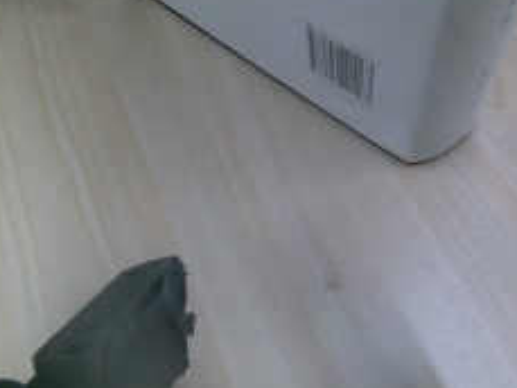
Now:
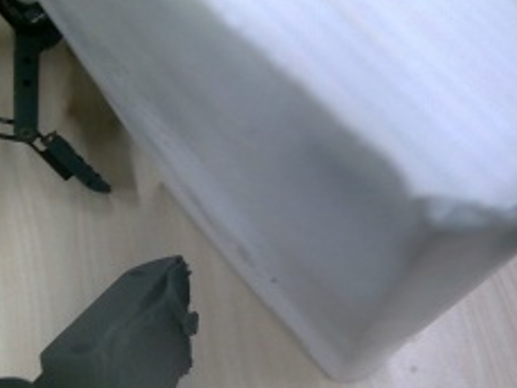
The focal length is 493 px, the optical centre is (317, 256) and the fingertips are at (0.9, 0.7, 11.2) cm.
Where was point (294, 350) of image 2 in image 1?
[343, 136]
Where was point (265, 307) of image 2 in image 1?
[295, 97]
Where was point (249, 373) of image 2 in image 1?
[288, 175]
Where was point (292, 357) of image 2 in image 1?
[342, 146]
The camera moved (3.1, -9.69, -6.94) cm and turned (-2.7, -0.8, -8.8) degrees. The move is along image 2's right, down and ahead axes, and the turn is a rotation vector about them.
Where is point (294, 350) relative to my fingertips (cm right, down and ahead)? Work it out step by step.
Match in image 1: (343, 136)
Lens distortion: small
With the camera's turn undone = (343, 136) rotated by (2.7, 0.8, 8.8) degrees = (370, 117)
Parallax in y = 117 − 350 = -233 px
Pixels from centre = 117 − 256 = -139 px
Depth = (focal length × move down − pixels from centre × move ahead) / parallax = (493 × (-9.69) − (-139) × (-6.94)) / (-233) = (-4777.17 − 964.66) / (-233) = -5741.83 / (-233) = 24.6 cm
Right of the camera = (x − centre x) × depth / focal length = (294 − 317) × 24.6 / 493 = -1.1 cm
Down from the camera = (y − centre y) × depth / focal length = (350 − 256) × 24.6 / 493 = 4.7 cm
From the fingertips = (right, down, depth) − fingertips = (-1.1, 4.7, 24.6) − (0.9, 0.7, 11.2) = (-2.0, 4.0, 13.4) cm
Would closing now pinch that exact spot? no
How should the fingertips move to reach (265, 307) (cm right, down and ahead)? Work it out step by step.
Match in image 1: (295, 97)
Lens distortion: small
With the camera's turn undone = (295, 97) rotated by (2.7, 0.8, 8.8) degrees = (328, 70)
Parallax in y = 70 − 307 = -237 px
Pixels from centre = 70 − 256 = -186 px
Depth = (focal length × move down − pixels from centre × move ahead) / parallax = (493 × (-9.69) − (-186) × (-6.94)) / (-237) = (-4777.17 − 1290.84) / (-237) = -6068.01 / (-237) = 25.6 cm
Right of the camera = (x − centre x) × depth / focal length = (265 − 317) × 25.6 / 493 = -2.7 cm
Down from the camera = (y − centre y) × depth / focal length = (307 − 256) × 25.6 / 493 = 2.6 cm
From the fingertips = (right, down, depth) − fingertips = (-2.7, 2.6, 25.6) − (0.9, 0.7, 11.2) = (-3.6, 1.9, 14.4) cm
Would closing now pinch that exact spot? no
